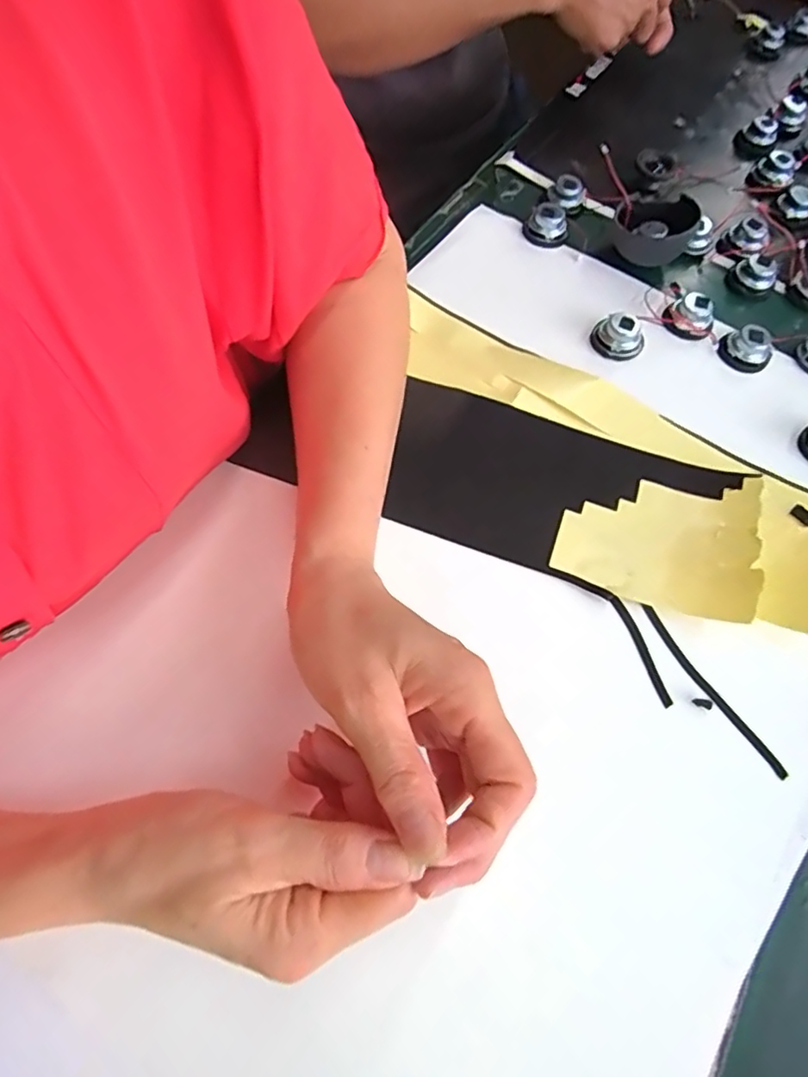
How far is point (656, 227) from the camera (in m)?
0.43
